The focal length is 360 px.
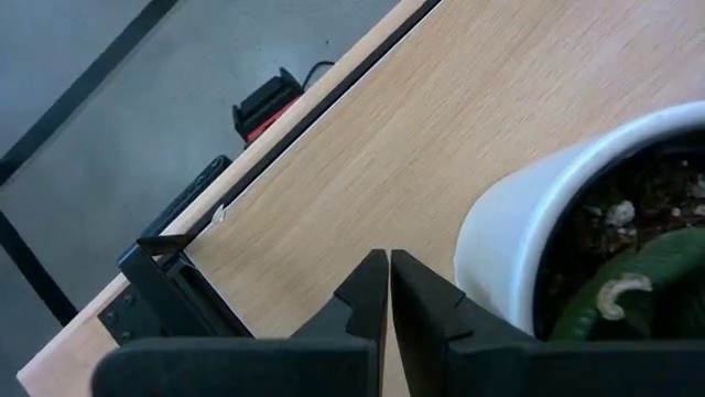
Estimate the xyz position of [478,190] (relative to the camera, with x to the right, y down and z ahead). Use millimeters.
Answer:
(46, -5, 134)

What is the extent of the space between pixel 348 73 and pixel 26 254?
1448 millimetres

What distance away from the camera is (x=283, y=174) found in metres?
0.140

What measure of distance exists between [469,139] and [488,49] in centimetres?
3.5

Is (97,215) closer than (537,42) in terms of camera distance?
No

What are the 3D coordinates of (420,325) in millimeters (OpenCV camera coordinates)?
(13, 25, 73)

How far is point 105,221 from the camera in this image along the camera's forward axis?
115.7 cm

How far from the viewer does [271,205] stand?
0.140 m

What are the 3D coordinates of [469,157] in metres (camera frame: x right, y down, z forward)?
(0.043, -0.017, 0.134)

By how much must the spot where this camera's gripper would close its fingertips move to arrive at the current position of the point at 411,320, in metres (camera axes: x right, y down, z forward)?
(0.002, 0.007, -0.030)

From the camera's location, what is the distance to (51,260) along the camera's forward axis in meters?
1.173

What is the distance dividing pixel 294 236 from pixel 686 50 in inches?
6.20

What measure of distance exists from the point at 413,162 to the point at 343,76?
0.173 m

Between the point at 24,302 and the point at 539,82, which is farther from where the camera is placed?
the point at 24,302

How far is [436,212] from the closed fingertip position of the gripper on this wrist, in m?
0.036

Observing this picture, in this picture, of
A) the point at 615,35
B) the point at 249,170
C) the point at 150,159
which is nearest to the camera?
the point at 615,35

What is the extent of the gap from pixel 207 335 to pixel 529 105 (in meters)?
0.138

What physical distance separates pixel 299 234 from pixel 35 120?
1.554 m

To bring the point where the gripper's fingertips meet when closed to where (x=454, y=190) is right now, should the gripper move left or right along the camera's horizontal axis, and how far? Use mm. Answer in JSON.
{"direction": "right", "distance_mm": 27}

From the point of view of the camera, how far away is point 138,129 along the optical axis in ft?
3.819

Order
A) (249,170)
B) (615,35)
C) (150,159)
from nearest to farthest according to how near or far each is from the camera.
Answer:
(615,35) < (249,170) < (150,159)

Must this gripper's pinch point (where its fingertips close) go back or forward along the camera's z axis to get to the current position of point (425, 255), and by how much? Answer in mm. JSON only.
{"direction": "forward", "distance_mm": 26}

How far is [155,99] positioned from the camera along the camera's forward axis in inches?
45.79

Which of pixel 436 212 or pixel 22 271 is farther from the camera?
pixel 22 271

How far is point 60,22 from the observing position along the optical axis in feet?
4.012

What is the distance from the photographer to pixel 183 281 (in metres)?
0.130

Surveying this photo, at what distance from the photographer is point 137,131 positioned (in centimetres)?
116.4
